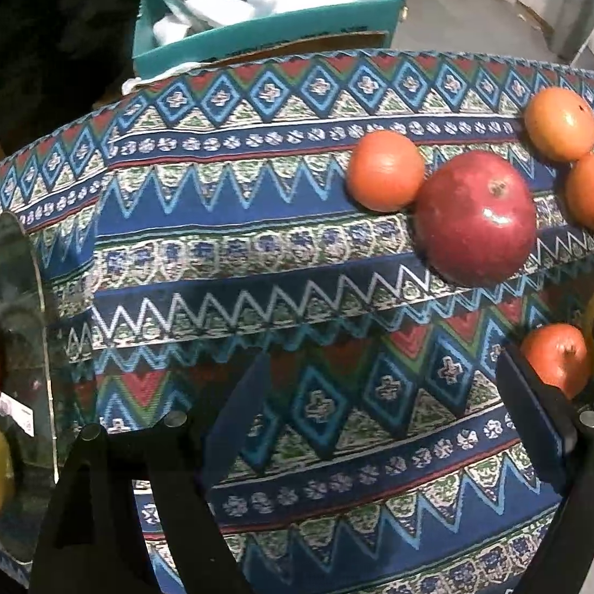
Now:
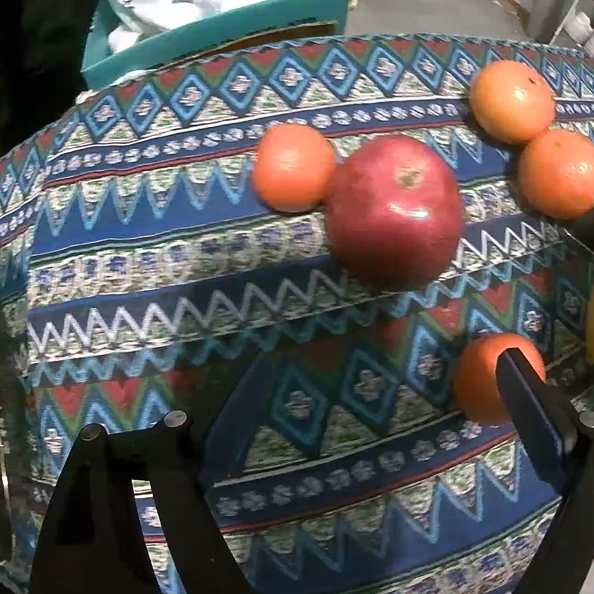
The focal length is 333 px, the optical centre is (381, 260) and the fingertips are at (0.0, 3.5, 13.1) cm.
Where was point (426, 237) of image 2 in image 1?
[512, 241]
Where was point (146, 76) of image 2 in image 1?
[219, 68]
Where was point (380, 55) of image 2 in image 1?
[447, 72]
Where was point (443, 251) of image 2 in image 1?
[522, 254]
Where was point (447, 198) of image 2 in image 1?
[528, 209]
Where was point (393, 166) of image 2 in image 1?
[487, 178]
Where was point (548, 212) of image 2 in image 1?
[590, 225]
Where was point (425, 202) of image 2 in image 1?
[512, 210]
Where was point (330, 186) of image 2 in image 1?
[424, 191]
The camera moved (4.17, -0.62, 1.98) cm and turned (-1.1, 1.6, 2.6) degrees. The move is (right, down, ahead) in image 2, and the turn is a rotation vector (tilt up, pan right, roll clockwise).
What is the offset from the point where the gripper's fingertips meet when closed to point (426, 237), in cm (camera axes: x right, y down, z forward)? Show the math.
Same point in image 1: (512, 241)
Lens distortion: too large to triangulate
Depth ≈ 14.0 cm
Right of the camera = (x - centre x) · depth / focal length = (426 - 381) · 14.0 / 333 = 1.9 cm
Down from the camera = (y - centre y) · depth / focal length = (237 - 260) · 14.0 / 333 = -1.0 cm
From the fingertips = (right, down, depth) - fingertips = (1.9, -1.0, 14.0) - (0.0, 3.5, 13.1) = (1.9, -4.5, 0.9) cm
Would the fingertips close on that exact spot? no
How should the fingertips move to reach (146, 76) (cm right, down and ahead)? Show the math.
Same point in image 1: (219, 68)
Lens distortion: too large to triangulate
Depth ≈ 17.4 cm
Right of the camera ≈ -17.7 cm
Down from the camera ≈ -13.8 cm
From the fingertips = (right, down, depth) - fingertips = (-17.7, -13.8, 17.4) - (0.0, 3.5, 13.1) = (-17.7, -17.3, 4.3) cm
Would the fingertips close on that exact spot? no
